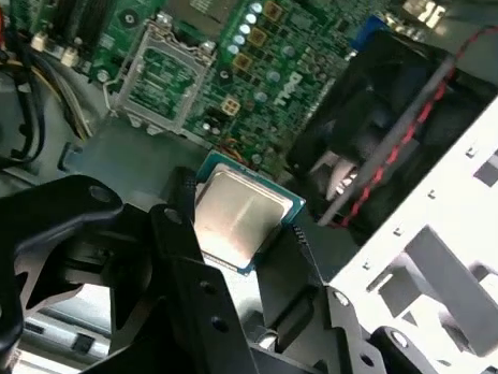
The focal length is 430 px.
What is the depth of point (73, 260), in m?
0.105
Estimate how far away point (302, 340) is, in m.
0.116
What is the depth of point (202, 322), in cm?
7.8
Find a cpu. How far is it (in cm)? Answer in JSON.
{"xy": [236, 210], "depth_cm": 14.7}
